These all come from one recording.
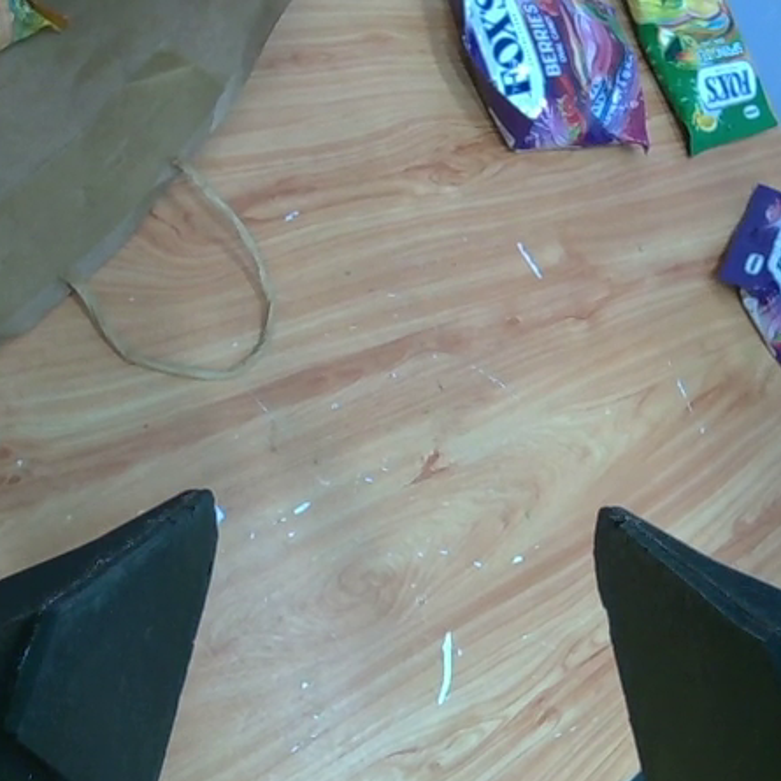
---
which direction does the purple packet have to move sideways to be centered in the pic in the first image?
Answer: left
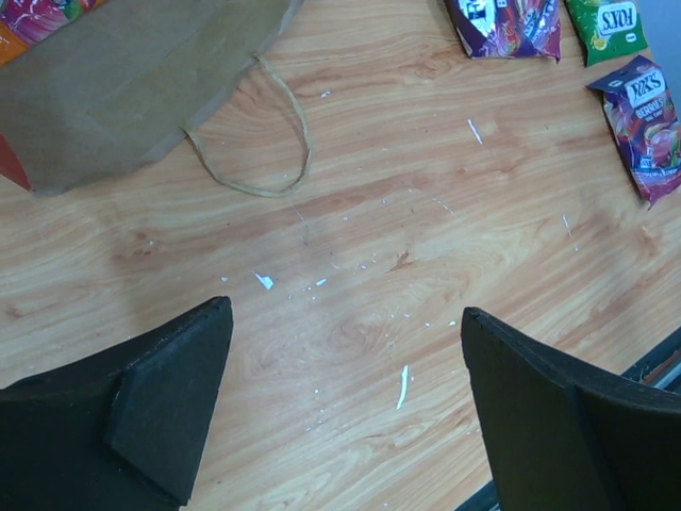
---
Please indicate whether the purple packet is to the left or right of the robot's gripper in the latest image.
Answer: right
